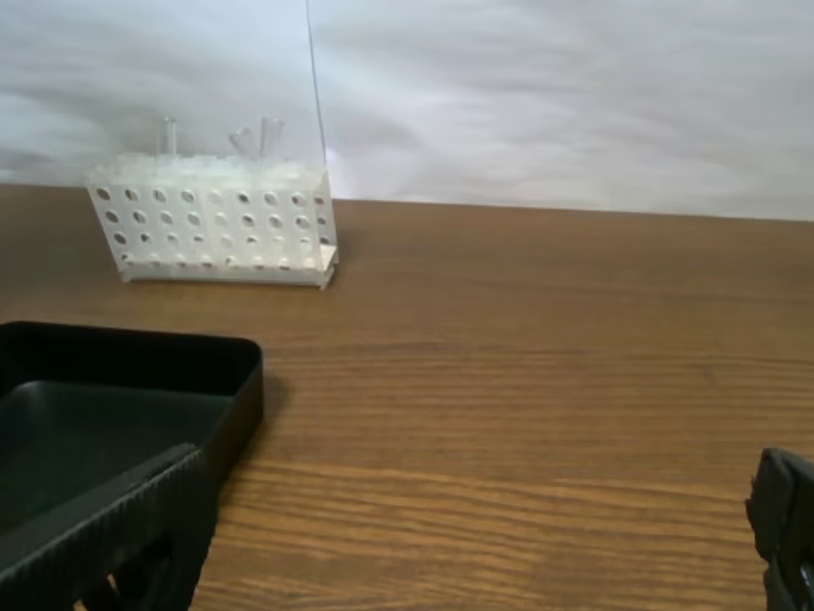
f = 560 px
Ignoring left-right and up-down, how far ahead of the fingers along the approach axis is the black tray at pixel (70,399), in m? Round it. Roughly 0.20 metres
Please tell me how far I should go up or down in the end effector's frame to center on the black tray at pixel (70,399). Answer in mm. Down: 141 millimetres
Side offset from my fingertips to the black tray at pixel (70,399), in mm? Left: 264 millimetres
